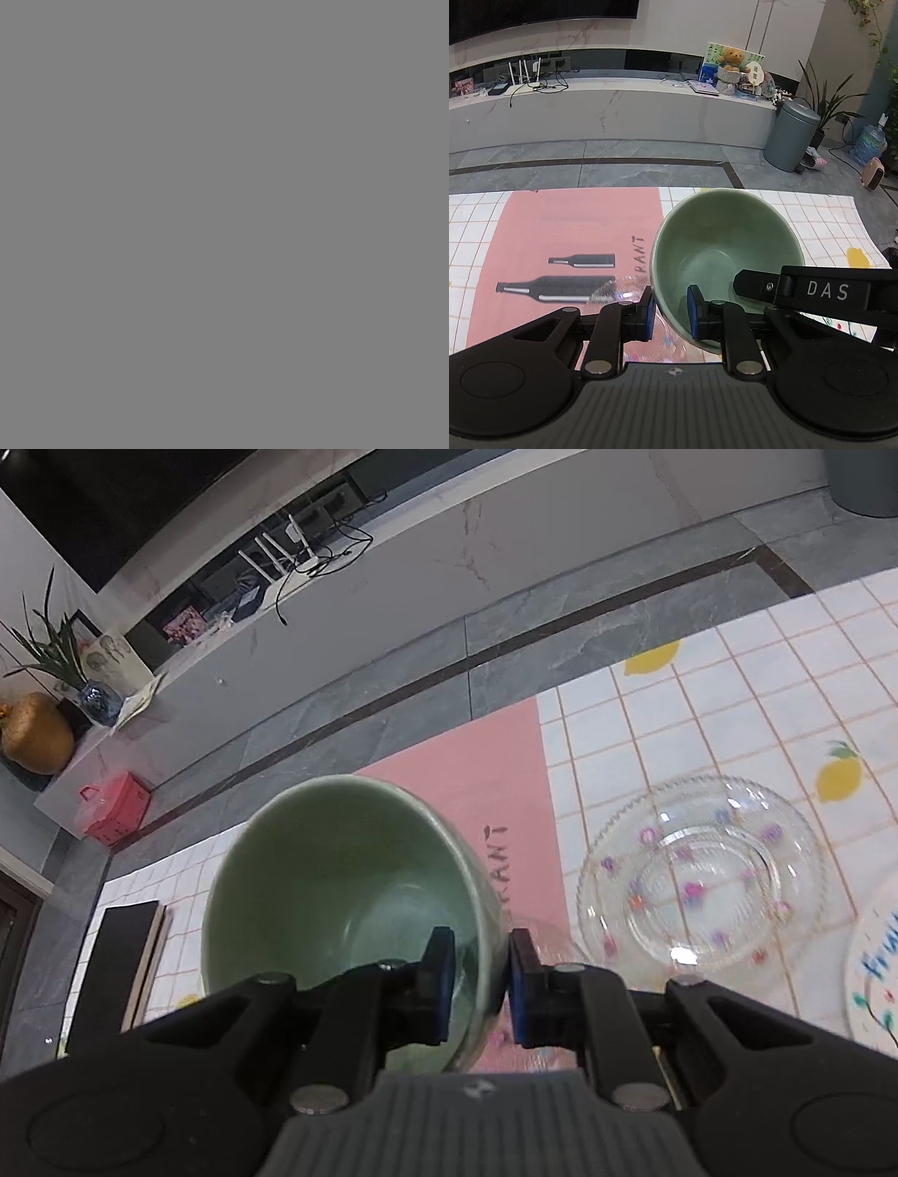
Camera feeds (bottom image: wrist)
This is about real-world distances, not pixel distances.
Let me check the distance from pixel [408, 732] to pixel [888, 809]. 3.6 feet
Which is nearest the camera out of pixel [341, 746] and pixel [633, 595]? Pixel [633, 595]
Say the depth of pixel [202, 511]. 4.5 feet
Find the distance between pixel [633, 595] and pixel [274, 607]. 3.1 feet
